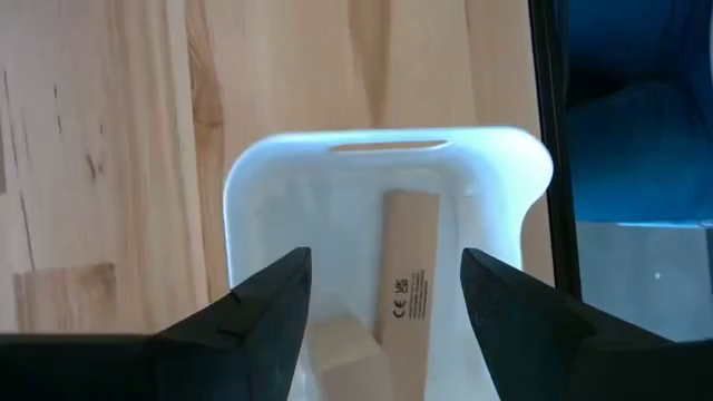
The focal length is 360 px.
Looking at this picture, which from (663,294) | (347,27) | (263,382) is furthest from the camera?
(663,294)

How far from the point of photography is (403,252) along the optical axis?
211 mm

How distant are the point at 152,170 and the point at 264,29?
103 mm

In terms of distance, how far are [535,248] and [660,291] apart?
4.094 feet

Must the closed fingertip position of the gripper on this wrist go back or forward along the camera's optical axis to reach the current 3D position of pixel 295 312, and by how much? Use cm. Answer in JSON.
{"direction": "back", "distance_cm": 2.3}

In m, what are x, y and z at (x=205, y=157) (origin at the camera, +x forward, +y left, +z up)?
(0.202, 0.086, 0.026)

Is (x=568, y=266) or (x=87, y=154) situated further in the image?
(x=568, y=266)

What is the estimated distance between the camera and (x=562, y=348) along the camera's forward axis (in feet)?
0.21

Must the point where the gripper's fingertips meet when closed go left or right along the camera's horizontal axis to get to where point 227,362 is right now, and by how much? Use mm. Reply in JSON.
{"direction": "left", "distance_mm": 29}

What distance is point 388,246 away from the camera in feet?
0.71

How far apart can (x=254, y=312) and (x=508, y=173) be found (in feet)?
0.55

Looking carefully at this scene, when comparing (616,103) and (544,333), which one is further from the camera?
(616,103)

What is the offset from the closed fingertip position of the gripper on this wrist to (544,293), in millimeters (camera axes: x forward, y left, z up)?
(-33, -30, 0)

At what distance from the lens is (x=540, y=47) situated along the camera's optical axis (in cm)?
25.5

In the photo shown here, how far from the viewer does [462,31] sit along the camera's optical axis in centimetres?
24.4

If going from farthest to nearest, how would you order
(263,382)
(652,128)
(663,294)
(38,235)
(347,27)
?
(663,294)
(652,128)
(347,27)
(38,235)
(263,382)

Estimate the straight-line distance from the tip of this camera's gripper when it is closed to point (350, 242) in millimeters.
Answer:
110

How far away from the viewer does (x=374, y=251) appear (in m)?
0.22

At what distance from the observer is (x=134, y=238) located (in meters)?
0.19

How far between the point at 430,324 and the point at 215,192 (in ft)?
0.50

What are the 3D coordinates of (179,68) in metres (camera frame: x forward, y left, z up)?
(0.199, 0.100, 0.075)

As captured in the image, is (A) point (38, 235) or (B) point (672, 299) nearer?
(A) point (38, 235)

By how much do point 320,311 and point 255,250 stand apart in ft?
0.17

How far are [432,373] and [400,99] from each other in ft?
0.57

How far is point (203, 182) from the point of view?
0.663 ft

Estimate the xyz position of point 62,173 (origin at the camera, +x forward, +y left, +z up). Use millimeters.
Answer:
(184, 153, 16)

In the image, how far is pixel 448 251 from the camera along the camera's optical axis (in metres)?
0.23
